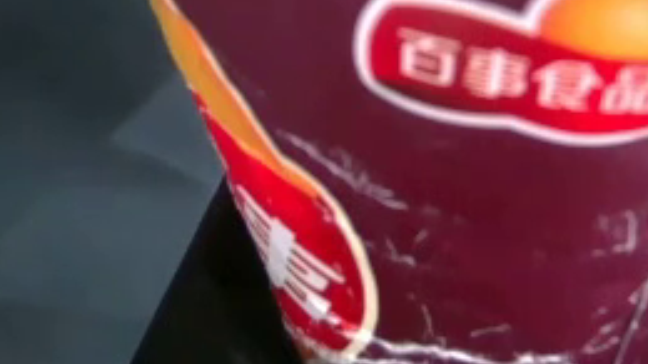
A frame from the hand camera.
Using depth, how far is the spot at 110,103 from the spot at 128,11 in cm? A rough figure will do. Format: JSON
Answer: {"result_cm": 4}
Between the spot at 3,310 and the spot at 26,71, what's the distance in cm? A rough figure will do. Format: JSON
Answer: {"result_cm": 8}
what's the real distance the spot at 115,3 to the spot at 63,340
I need it in cm. A rough figure will do. Format: JSON
Answer: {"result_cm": 12}
Please report the distance between the lens and the spot at 115,3. I need it in cm. A rough figure will do. Format: JSON
Answer: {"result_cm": 31}
distance camera the spot at 3,310
I need it in cm. A rough figure will do. Format: JSON
Answer: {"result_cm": 25}
Could you estimate how far the spot at 63,340 is from the camera in cm? A rough figure will do. Format: JSON
Answer: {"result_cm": 25}
